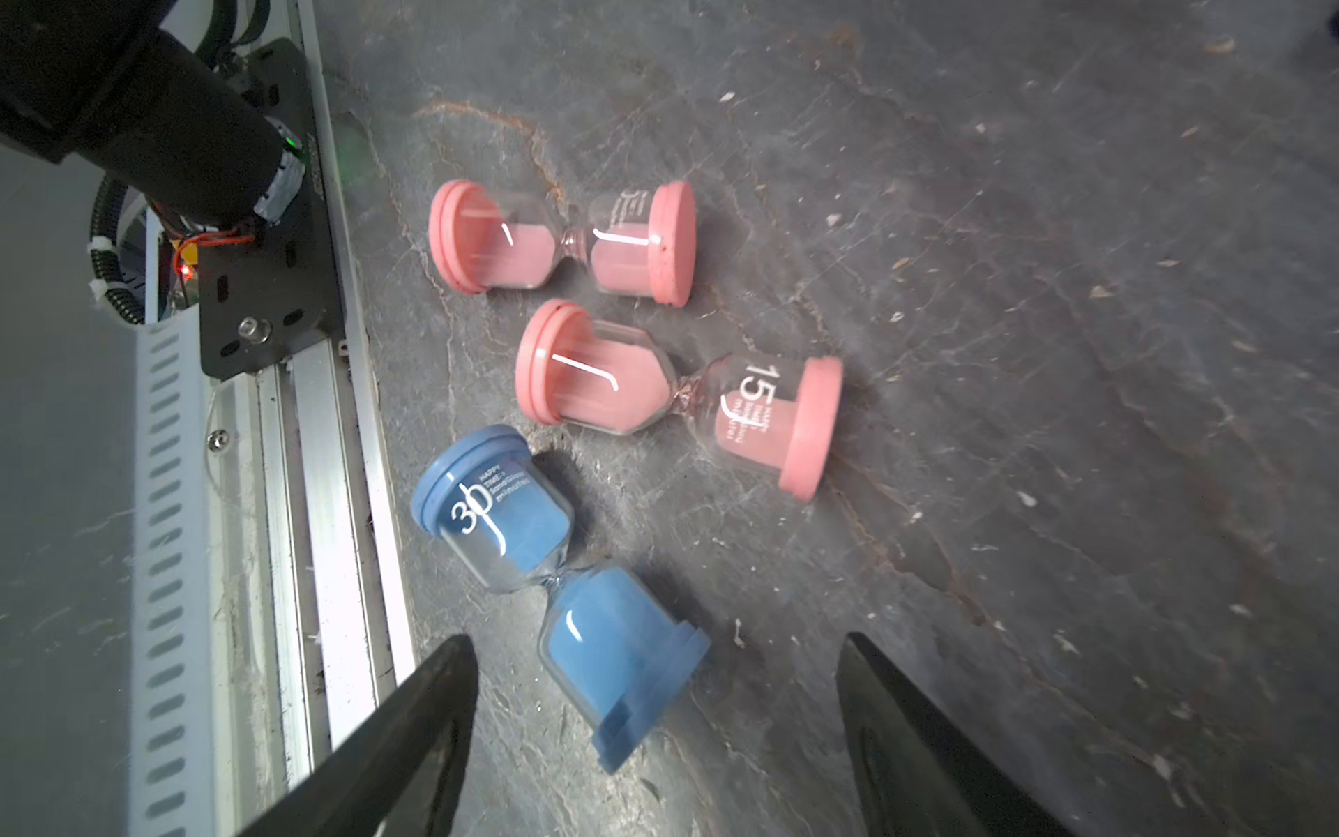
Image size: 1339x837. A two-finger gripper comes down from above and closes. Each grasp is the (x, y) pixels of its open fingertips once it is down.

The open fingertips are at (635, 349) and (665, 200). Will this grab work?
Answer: No

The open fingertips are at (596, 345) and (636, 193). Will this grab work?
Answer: No

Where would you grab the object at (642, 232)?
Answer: [[556, 308], [568, 206]]

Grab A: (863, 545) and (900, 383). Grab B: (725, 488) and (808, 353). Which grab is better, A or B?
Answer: B

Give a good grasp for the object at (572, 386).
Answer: [[704, 493], [746, 347]]

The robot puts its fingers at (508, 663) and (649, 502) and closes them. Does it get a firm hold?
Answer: Yes

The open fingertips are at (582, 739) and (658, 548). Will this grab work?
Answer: Yes

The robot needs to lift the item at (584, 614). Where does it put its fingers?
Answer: [[517, 642], [623, 514]]

